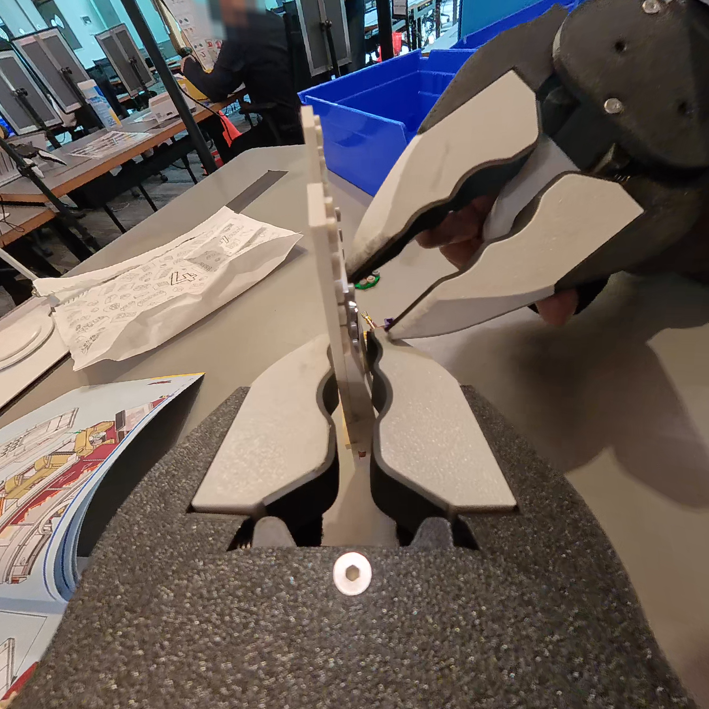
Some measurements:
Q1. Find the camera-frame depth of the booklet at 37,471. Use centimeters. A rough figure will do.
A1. 19 centimeters

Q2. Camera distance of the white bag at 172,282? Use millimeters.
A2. 372 millimeters

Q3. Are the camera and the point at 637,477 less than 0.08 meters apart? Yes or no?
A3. no

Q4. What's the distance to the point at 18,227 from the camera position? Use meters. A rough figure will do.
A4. 1.14 meters

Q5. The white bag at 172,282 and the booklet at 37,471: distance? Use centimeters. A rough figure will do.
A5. 24 centimeters

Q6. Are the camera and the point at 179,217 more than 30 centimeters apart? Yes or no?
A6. yes

